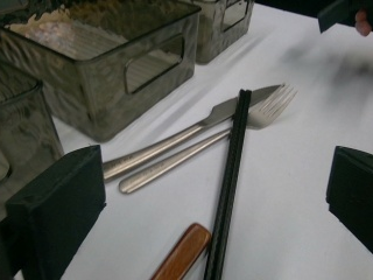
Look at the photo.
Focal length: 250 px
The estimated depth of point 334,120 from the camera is 263 mm.
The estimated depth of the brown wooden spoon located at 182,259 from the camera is 151 mm.
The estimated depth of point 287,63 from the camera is 344 mm.
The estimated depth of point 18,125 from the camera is 143 mm.
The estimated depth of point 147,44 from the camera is 206 mm.
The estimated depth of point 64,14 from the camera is 390 mm.
